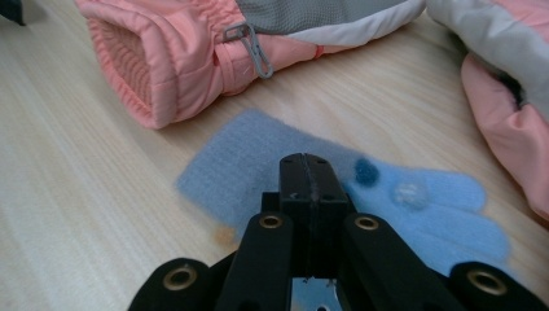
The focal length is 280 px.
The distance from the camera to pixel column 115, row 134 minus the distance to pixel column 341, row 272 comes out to 0.079m.
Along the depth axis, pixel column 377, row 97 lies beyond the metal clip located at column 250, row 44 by 0.022m.
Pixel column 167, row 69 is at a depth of 0.110m.
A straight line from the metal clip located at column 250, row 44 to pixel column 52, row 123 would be 0.120m long.
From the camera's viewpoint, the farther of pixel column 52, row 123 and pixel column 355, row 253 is pixel column 52, row 123.
